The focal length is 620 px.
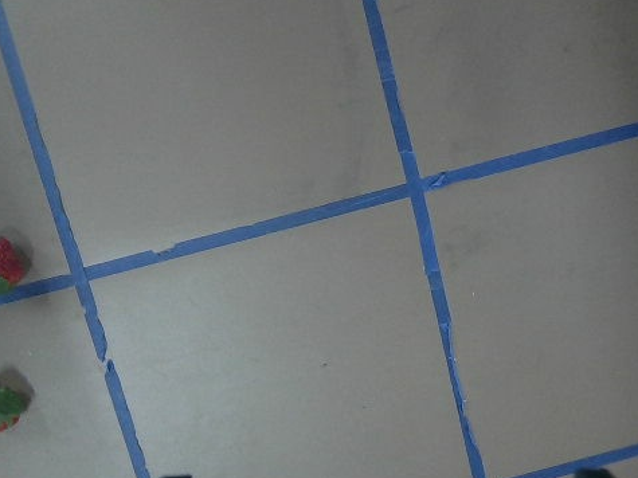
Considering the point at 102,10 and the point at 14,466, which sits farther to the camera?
the point at 14,466

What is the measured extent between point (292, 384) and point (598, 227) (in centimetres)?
25.1

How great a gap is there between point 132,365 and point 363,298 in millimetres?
174

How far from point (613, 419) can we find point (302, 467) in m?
0.240

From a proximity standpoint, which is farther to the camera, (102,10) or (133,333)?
(133,333)

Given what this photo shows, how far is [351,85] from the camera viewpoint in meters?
0.431

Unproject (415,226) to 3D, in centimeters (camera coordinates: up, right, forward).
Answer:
(0.9, 6.9, 44.5)

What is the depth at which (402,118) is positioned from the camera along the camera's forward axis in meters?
0.435

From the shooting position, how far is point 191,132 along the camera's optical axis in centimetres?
43.2

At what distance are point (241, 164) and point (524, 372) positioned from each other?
258 millimetres

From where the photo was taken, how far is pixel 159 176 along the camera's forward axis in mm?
435

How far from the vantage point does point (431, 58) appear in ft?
1.413

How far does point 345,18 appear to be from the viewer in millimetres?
426

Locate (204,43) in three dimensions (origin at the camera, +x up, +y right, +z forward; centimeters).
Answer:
(13.1, -7.6, 42.5)

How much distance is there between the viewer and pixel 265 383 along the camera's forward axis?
1.494ft

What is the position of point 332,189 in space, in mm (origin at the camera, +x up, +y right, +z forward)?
(34, 9, 440)

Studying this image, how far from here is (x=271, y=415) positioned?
45.9 centimetres

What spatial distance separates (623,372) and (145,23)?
0.425m

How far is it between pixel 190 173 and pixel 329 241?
0.353 feet

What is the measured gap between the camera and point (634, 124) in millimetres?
440
